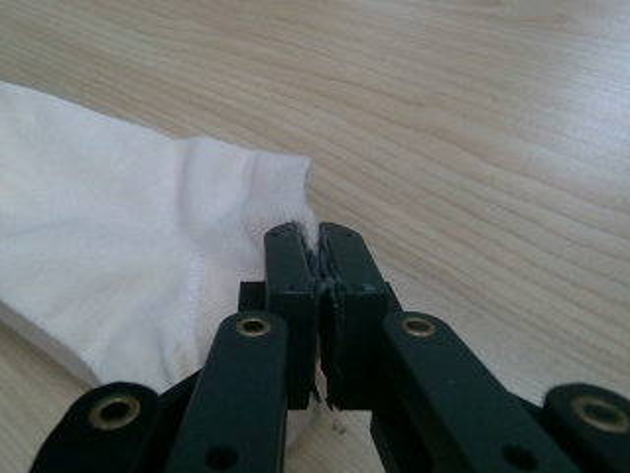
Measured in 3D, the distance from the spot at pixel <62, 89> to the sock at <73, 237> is 162 mm.
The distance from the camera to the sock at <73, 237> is 108 mm.
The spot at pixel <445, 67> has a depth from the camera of 220 mm.
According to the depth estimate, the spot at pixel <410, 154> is 192 mm from the camera.
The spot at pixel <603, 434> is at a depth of 55 mm.
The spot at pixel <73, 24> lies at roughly 257 mm from the camera.
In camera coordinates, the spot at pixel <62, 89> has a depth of 225 mm.
